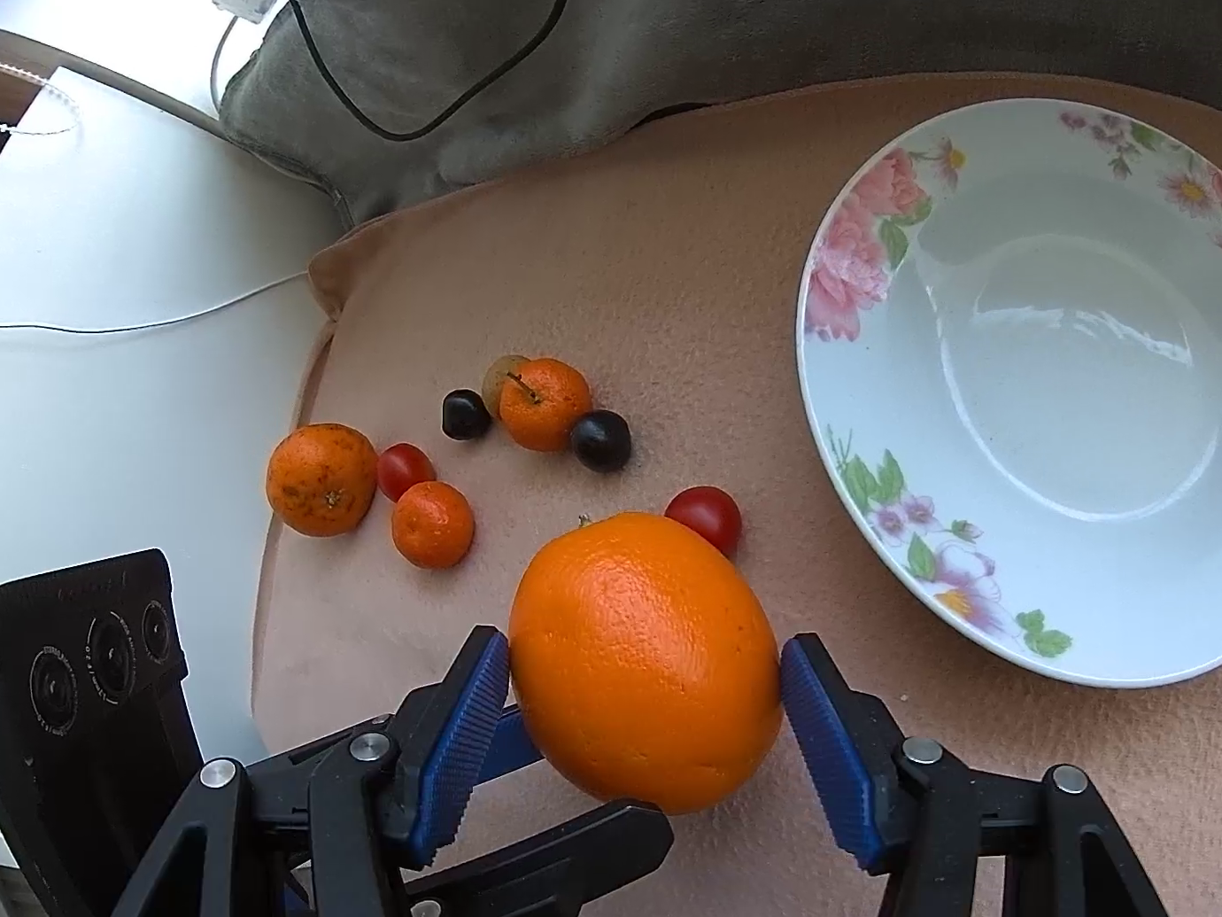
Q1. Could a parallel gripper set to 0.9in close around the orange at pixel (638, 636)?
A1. No

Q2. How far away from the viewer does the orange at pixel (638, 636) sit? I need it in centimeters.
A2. It's 10.5cm away.

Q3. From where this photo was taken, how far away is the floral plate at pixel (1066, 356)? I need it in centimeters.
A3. Around 12.1cm.

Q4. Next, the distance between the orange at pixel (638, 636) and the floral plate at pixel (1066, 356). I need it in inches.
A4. Somewhere around 5.7in.

